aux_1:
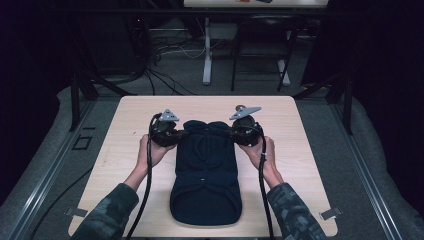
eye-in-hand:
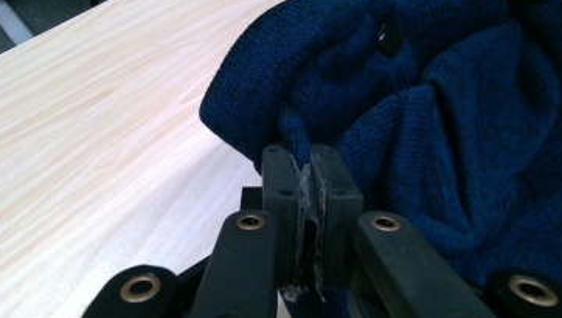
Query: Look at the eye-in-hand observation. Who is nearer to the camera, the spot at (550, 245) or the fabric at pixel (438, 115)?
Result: In the depth comparison of the spot at (550, 245) and the fabric at pixel (438, 115), the closer one is the fabric at pixel (438, 115).
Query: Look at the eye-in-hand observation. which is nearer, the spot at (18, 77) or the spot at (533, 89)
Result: Between the spot at (533, 89) and the spot at (18, 77), the nearer to the camera turns out to be the spot at (533, 89).
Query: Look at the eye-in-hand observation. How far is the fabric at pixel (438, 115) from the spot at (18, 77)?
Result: The fabric at pixel (438, 115) and the spot at (18, 77) sit about 0.352 m from each other.
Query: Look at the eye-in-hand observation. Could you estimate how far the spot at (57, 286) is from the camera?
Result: The spot at (57, 286) lies at roughly 0.211 m from the camera.
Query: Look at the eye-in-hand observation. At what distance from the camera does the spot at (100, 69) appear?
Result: The photo places the spot at (100, 69) at a depth of 0.307 m.
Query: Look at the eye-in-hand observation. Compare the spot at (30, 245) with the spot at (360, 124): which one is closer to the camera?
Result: Of the two, the spot at (30, 245) and the spot at (360, 124), the one nearest the camera is the spot at (360, 124).
